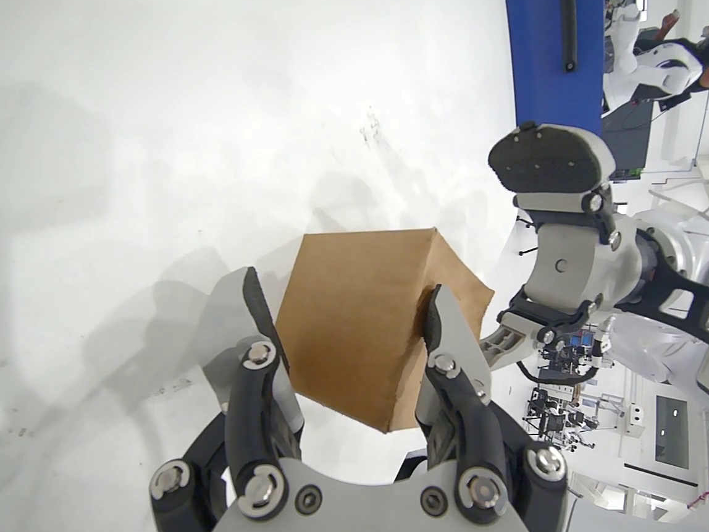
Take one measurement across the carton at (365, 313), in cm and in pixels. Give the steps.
Actual span: about 9.0 cm
Endpoints: (307, 397), (425, 229)
Span in the image = sqrt((425 - 307)^2 + (397 - 229)^2) = 205 px
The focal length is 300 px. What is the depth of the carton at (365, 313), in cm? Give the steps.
Depth = focal length * actual span / span in the image = 300 * 9.0 / 205 = 13.2 cm
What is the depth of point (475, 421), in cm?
7.2
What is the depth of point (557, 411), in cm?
527.1
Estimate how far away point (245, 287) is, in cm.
10.1
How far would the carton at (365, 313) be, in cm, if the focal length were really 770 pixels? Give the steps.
Depth = focal length * actual span / span in the image = 770 * 9.0 / 205 = 33.8 cm
